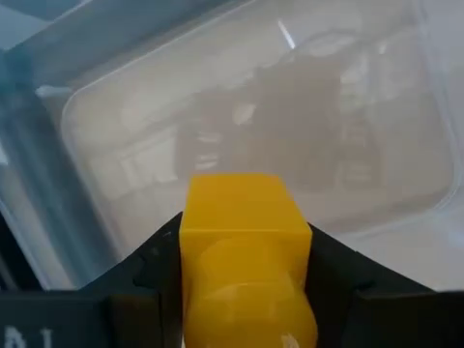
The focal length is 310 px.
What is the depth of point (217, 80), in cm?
14.7
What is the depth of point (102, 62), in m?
0.15
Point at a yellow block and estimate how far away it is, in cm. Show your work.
Location: (245, 230)
Opposite edges: (182, 265), (307, 259)
Size in pixels = √((307 − 182)² + (265 − 259)²) = 125 px
Real size ≈ 3.1 cm
Distance = focal length × real size ÷ size in pixels = 310 × 3.1 ÷ 125 = 7.7 cm
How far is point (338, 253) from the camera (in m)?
0.07
